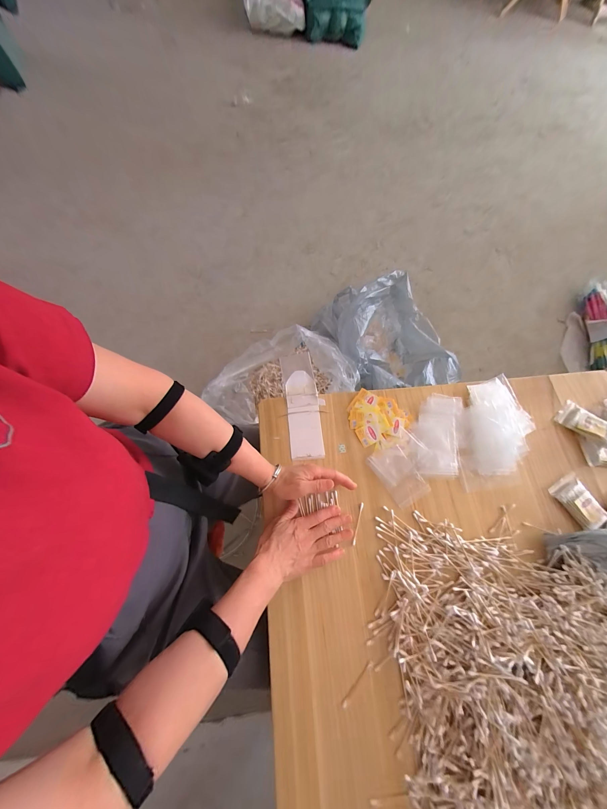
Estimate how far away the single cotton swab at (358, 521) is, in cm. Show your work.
Edges: (362, 502), (353, 546)
True size ≈ 7.7 cm
Size in pixels = √((362 − 353)² + (546 − 502)²) = 45 px
Focal length ≈ 260 px
Depth = focal length × true size ÷ size in pixels = 260 × 7.7 ÷ 45 = 44.5 cm
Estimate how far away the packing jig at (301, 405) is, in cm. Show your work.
Edges: (295, 352), (308, 459)
True size ≈ 21.3 cm
Size in pixels = √((308 − 295)² + (459 − 352)²) = 108 px
Depth = focal length × true size ÷ size in pixels = 260 × 21.3 ÷ 108 = 51.3 cm
